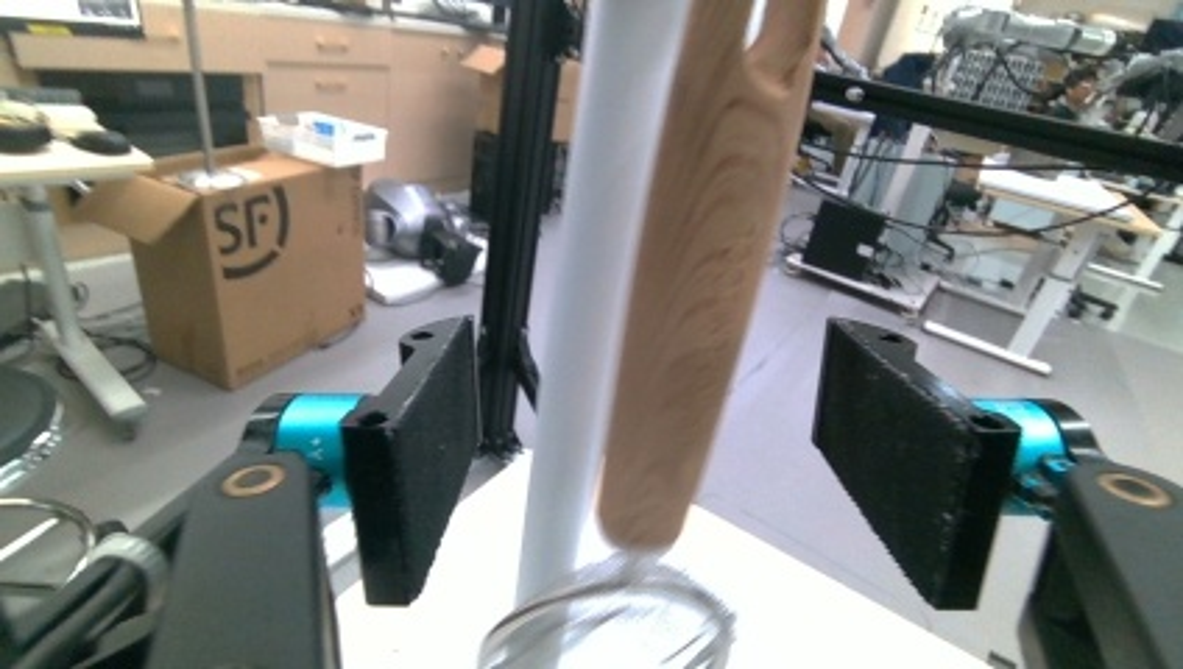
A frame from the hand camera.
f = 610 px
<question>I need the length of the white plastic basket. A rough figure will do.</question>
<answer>14 in</answer>
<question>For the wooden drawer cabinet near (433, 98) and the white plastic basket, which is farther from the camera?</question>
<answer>The wooden drawer cabinet</answer>
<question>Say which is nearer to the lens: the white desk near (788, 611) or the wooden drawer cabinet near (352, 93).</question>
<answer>The white desk</answer>
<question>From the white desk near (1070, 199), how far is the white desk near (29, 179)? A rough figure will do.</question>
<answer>123 in</answer>
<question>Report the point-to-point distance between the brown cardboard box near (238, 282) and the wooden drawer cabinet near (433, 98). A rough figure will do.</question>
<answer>68 in</answer>
